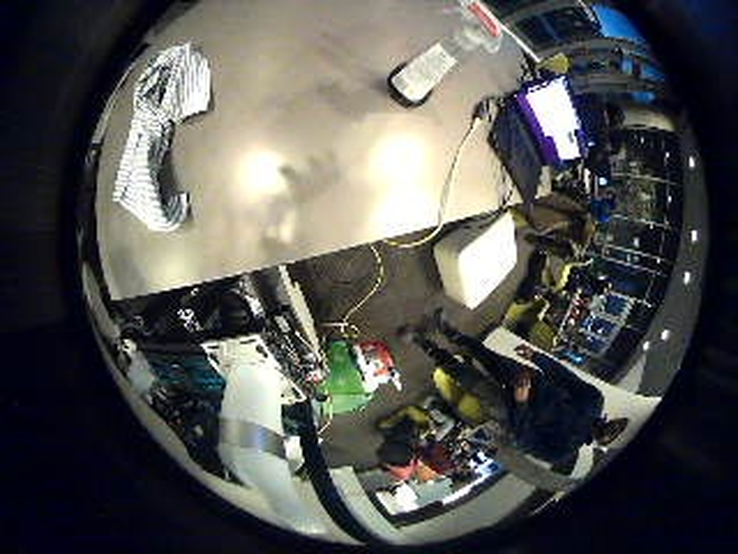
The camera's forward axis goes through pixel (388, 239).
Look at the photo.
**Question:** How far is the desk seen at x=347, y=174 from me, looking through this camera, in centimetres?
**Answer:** Looks like 27.8 cm.

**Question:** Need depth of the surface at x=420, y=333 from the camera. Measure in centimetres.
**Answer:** Approximately 137.1 cm.

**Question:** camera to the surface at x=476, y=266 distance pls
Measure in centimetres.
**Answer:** The depth is 98.9 cm.

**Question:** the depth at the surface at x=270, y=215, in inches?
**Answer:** Maybe 9.3 in.

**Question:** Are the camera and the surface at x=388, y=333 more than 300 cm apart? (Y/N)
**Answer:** N

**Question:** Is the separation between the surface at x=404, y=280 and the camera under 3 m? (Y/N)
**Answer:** Y

